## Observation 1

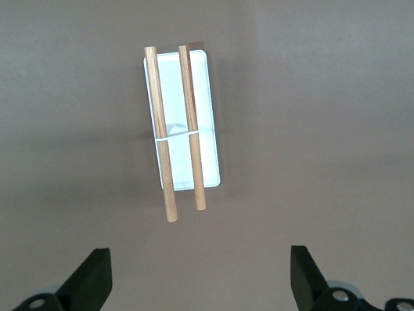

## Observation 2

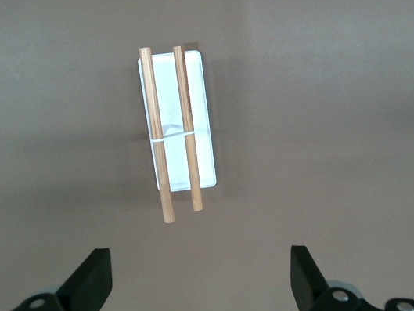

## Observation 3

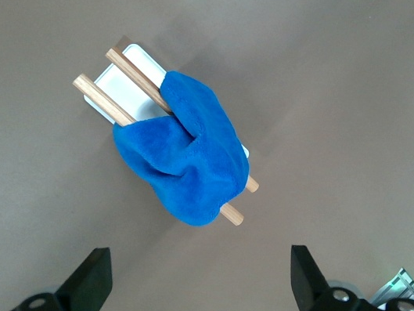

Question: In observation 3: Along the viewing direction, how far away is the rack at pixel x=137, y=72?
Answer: 32.6 cm.

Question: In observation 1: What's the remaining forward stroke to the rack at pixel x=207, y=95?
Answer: 36.4 cm.

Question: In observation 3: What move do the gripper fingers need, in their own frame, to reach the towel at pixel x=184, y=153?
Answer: Left 2.5 cm / up 3.6 cm / forward 12.6 cm.

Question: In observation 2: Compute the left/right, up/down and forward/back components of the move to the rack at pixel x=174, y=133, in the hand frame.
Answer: Left 6.9 cm / up 3.8 cm / forward 35.3 cm.

